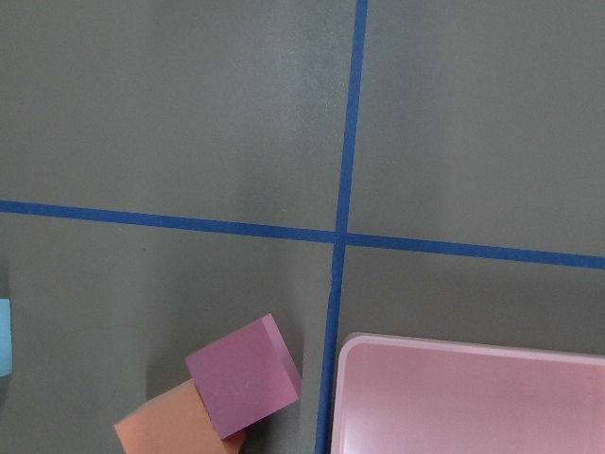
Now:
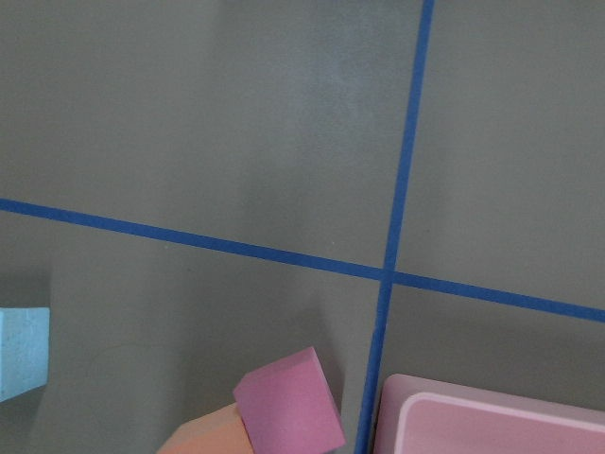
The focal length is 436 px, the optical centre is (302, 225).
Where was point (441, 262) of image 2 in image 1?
[393, 220]
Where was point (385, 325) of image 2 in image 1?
[342, 287]
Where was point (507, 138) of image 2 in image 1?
[449, 93]
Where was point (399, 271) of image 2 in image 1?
[351, 233]
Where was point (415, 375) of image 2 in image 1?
[375, 334]
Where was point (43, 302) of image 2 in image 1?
[4, 293]
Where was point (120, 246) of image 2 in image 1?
[75, 232]
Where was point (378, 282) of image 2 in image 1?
[332, 245]
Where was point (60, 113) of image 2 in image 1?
[8, 107]
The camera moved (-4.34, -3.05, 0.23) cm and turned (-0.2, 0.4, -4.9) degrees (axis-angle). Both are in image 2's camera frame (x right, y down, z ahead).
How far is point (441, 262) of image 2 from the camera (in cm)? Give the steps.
Match in image 1: (393, 220)
Lens distortion: small
Without the rotation = (393, 220) rotated by (0.2, -0.4, 4.9) degrees = (390, 226)
Shift in x = 390 - 441 = -51 px
Pixels from centre = 390 - 302 = 88 px
Depth = (focal length * move right - pixels from centre * move ahead) / shift = (436 * (-4.34) - 88 * 0.23) / (-51) = (-1892.24 - 20.24) / (-51) = -1912.48 / (-51) = 37.5 cm
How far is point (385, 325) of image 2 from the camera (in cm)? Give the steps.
Match in image 1: (342, 287)
Lens distortion: small
Without the rotation = (342, 287) rotated by (0.2, -0.4, 4.9) degrees = (334, 288)
Shift in x = 334 - 385 = -51 px
Pixels from centre = 334 - 302 = 32 px
Depth = (focal length * move right - pixels from centre * move ahead) / shift = (436 * (-4.34) - 32 * 0.23) / (-51) = (-1892.24 - 7.36) / (-51) = -1899.6 / (-51) = 37.2 cm
